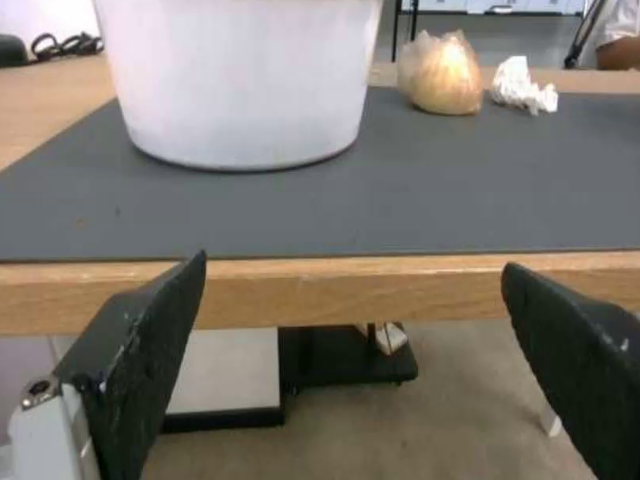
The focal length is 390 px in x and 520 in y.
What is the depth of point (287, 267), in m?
0.18
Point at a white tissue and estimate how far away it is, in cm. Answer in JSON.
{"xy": [513, 89], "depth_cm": 45.6}
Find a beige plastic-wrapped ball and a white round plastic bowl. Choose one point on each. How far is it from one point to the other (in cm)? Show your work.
Beige plastic-wrapped ball: pixel (438, 69), depth ≈ 41.3 cm
White round plastic bowl: pixel (235, 79), depth ≈ 23.3 cm
Gap across the image ≈ 19.3 cm
Depth gap = 41.3 - 23.3 = 18.0 cm
Total distance = √(gap across the image² + depth gap²) = √(19.3² + 18.0²) = 26.4 cm
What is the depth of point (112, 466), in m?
0.08
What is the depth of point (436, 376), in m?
1.29
